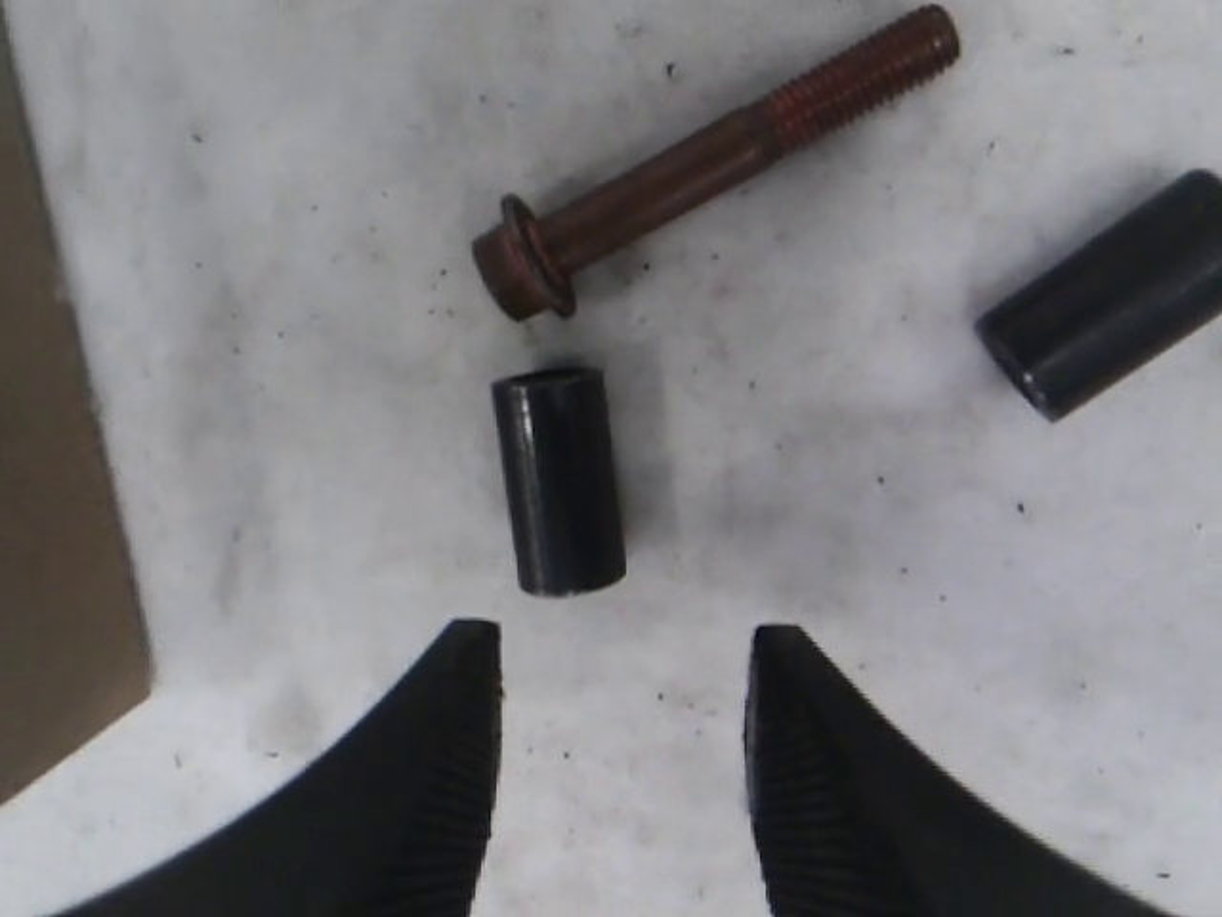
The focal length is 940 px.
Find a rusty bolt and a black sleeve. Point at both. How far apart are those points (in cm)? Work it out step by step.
Rusty bolt: pixel (707, 161), depth ≈ 13.6 cm
Black sleeve: pixel (560, 478), depth ≈ 14.3 cm
Gap across the image ≈ 5.1 cm
Depth gap = 14.3 − 13.6 = 0.7 cm
Distance = √(gap across the image² + depth gap²) = √(5.1² + 0.7²) = 5.1 cm
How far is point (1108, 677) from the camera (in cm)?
14.5
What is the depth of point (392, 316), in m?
0.16
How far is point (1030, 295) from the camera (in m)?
0.13
